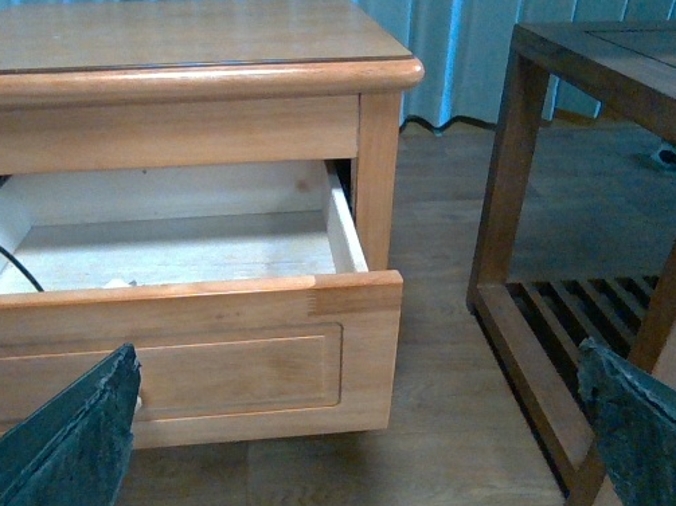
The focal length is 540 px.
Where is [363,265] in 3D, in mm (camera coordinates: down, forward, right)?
(9, 412, 19)

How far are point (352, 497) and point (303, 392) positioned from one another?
0.327 meters

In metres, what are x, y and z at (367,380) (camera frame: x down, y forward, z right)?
(0.091, 0.385, 0.021)

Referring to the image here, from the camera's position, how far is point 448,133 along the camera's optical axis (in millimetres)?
1698

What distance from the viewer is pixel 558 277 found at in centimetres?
107.3

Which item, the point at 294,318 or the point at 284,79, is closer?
the point at 294,318

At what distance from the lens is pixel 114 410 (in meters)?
0.089

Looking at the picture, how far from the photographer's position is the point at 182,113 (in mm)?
433

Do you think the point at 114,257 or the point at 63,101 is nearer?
the point at 63,101

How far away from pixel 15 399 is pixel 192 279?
190 mm

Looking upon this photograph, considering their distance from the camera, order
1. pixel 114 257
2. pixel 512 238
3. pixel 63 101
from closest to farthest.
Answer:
pixel 63 101
pixel 114 257
pixel 512 238

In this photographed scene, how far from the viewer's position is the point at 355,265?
16.27 inches

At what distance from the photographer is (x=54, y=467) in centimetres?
7.3

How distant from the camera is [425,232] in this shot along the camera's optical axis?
3.832 ft

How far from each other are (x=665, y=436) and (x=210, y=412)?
1.128 ft

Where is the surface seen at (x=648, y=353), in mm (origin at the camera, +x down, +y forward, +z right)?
(87, 479, 269)

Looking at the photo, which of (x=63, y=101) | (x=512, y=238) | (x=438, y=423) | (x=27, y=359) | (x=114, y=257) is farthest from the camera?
(x=512, y=238)

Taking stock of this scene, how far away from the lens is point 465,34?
5.517ft

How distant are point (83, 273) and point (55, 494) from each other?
18.87 inches

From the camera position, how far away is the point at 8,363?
331mm

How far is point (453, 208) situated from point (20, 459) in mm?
1240

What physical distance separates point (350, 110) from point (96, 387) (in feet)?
1.319

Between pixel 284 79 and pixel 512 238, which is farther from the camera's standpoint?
pixel 512 238
